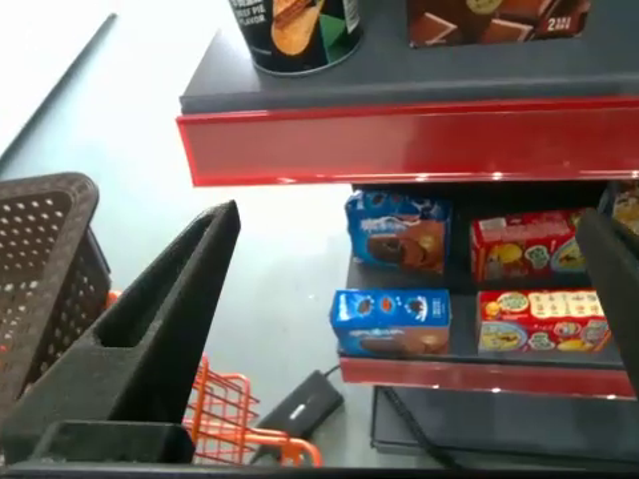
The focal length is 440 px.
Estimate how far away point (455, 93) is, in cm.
22.1
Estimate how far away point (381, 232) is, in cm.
59.6
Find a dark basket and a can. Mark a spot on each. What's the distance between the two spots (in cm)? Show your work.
Dark basket: at (28, 270), depth ≈ 35.9 cm
Can: at (300, 32), depth ≈ 22.6 cm
Gap across the image ≈ 28.3 cm
Depth gap = 35.9 − 22.6 = 13.3 cm
Total distance = √(gap across the image² + depth gap²) = √(28.3² + 13.3²) = 31.3 cm
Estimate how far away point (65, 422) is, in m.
0.062
